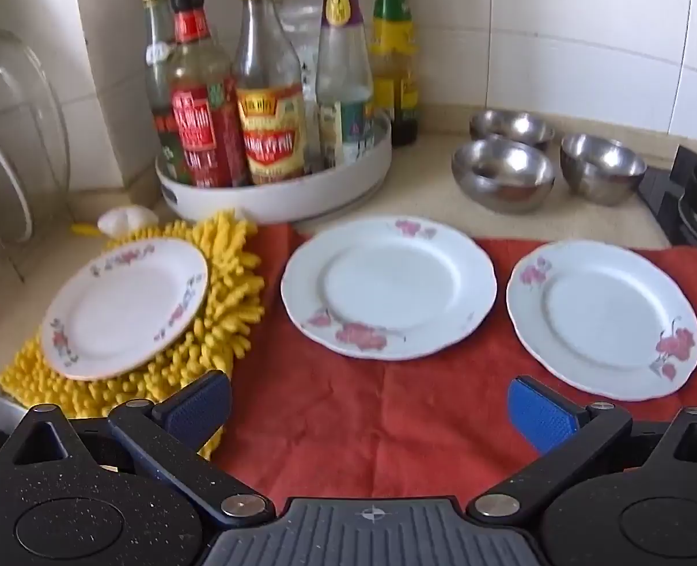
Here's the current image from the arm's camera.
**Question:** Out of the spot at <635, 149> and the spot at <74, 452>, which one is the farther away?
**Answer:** spot at <635, 149>

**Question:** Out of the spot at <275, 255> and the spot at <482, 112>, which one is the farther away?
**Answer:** spot at <482, 112>

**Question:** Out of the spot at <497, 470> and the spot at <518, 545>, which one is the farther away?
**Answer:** spot at <497, 470>

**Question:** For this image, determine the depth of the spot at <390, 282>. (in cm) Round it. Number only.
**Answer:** 36

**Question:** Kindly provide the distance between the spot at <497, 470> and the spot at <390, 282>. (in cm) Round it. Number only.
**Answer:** 18

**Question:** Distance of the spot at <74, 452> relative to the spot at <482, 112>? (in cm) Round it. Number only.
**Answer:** 59

